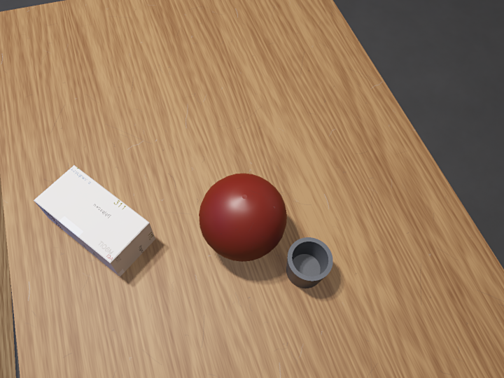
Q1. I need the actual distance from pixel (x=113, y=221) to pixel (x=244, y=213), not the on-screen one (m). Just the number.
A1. 0.112

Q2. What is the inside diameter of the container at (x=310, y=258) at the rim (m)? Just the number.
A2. 0.030

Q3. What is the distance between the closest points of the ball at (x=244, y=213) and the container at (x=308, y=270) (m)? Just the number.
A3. 0.010

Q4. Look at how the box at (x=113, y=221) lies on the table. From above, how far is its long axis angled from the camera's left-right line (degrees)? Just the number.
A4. 37

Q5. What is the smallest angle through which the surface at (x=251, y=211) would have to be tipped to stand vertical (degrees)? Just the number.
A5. 68

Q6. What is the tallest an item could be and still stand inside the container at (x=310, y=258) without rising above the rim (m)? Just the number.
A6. 0.025

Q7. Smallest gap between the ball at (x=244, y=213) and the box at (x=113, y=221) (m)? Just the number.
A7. 0.041

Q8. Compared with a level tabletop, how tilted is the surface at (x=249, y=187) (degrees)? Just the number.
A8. 15

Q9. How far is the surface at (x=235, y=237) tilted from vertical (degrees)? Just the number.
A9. 39

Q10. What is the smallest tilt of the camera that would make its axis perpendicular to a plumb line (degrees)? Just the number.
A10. 61

